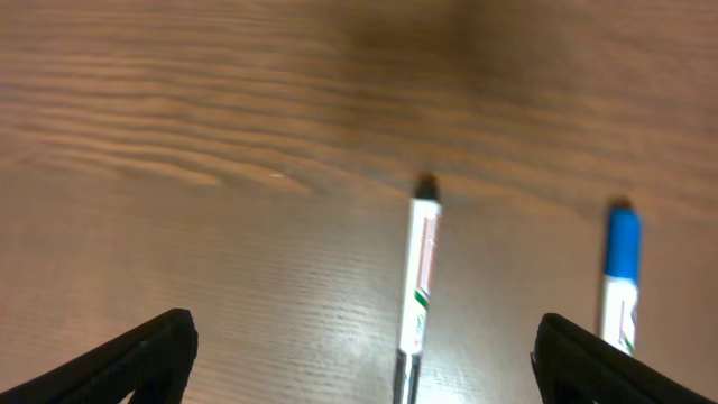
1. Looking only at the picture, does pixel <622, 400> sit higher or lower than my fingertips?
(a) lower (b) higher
(a) lower
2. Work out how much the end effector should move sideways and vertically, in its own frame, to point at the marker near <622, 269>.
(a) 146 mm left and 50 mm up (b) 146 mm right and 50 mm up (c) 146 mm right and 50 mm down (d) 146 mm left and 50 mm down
(c) 146 mm right and 50 mm down
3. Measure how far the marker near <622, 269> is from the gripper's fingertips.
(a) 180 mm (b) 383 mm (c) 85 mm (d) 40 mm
(a) 180 mm
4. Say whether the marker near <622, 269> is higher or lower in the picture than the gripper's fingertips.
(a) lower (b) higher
(b) higher
